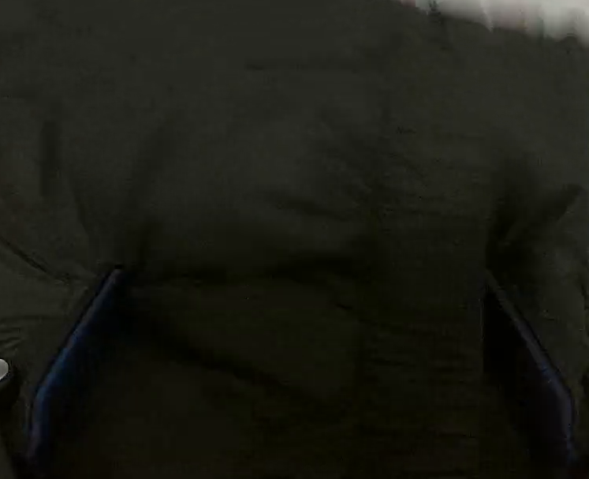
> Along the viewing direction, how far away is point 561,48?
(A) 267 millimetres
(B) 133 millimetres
(B) 133 millimetres
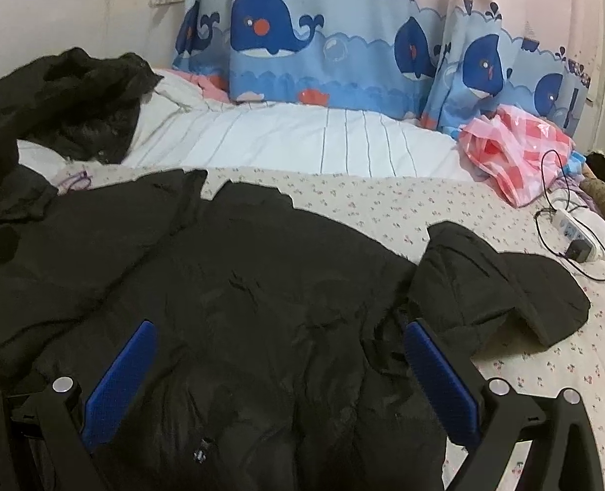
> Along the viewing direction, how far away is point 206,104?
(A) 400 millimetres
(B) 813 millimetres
(B) 813 millimetres
